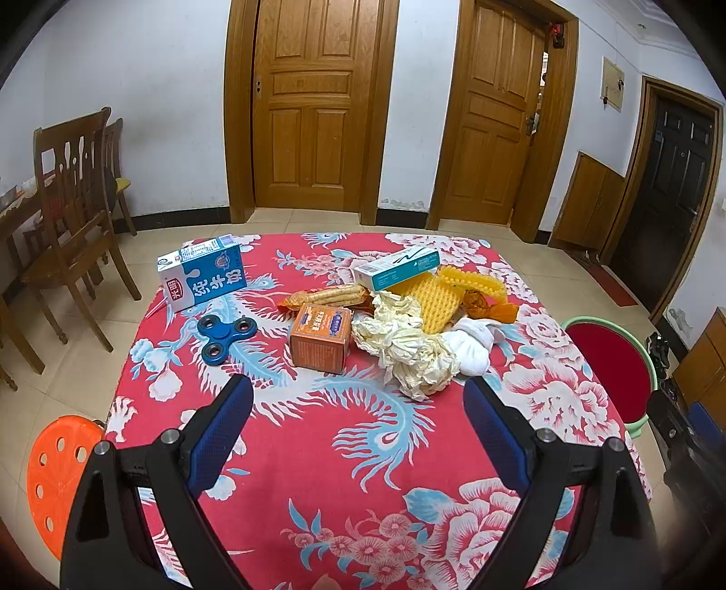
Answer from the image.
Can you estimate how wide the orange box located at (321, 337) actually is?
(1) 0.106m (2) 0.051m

2

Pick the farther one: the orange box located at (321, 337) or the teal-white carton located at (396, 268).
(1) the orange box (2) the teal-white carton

2

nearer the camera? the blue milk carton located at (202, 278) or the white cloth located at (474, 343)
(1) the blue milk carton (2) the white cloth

2

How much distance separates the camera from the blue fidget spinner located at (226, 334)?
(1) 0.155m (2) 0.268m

2

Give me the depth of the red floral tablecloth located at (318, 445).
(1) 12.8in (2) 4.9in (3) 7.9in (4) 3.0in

3

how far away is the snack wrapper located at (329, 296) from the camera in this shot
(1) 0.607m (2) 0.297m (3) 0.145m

2

